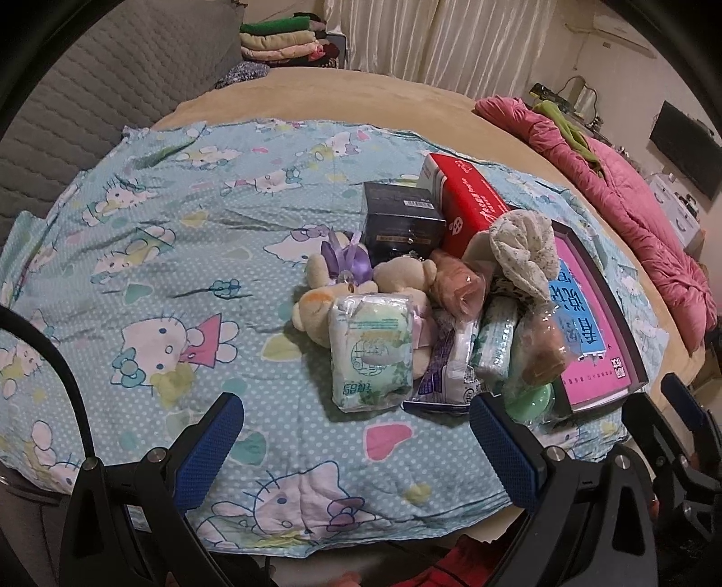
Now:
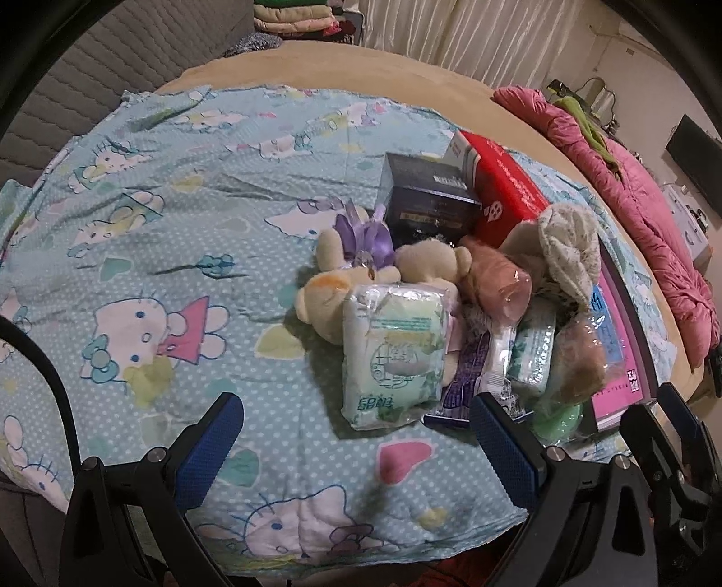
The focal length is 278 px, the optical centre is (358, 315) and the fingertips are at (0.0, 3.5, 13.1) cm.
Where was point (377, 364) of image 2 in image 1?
[356, 357]
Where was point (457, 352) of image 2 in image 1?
[428, 347]
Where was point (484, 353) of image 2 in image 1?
[450, 346]
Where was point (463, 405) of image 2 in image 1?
[435, 390]
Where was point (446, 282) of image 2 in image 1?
[415, 290]
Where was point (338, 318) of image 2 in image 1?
[325, 324]
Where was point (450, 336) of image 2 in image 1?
[419, 333]
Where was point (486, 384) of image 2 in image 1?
[451, 371]
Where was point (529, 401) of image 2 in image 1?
[496, 385]
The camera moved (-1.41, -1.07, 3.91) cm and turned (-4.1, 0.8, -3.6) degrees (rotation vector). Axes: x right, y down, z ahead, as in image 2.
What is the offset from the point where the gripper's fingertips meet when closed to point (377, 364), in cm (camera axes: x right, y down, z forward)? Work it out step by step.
Match in image 1: (356, 357)
Lens distortion: small
Corrected for the turn = (356, 357) rotated by (4.1, -0.8, 3.6) degrees = (350, 337)
Shift in x = 350 - 377 = -27 px
Pixels from centre = 350 - 358 = -8 px
Depth = (focal length * move right - pixels from centre * move ahead) / shift = (278 * (-1.41) - (-8) * 3.91) / (-27) = (-391.98 - (-31.28)) / (-27) = -360.7 / (-27) = 13.4 cm
Right of the camera = (x - centre x) * depth / focal length = (377 - 358) * 13.4 / 278 = 0.9 cm
Down from the camera = (y - centre y) * depth / focal length = (364 - 315) * 13.4 / 278 = 2.4 cm
From the fingertips = (right, down, depth) - fingertips = (0.9, 2.4, 13.4) - (0.0, 3.5, 13.1) = (0.9, -1.1, 0.3) cm
Between the fingers? maybe
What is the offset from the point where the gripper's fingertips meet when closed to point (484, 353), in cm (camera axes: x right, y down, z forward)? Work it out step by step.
Match in image 1: (450, 346)
Lens distortion: too large to triangulate
Estimated depth ≈ 15.5 cm
Right of the camera ≈ 7.7 cm
Down from the camera ≈ 2.3 cm
From the fingertips = (right, down, depth) - fingertips = (7.7, 2.3, 15.5) - (0.0, 3.5, 13.1) = (7.7, -1.2, 2.4) cm
Between the fingers? no
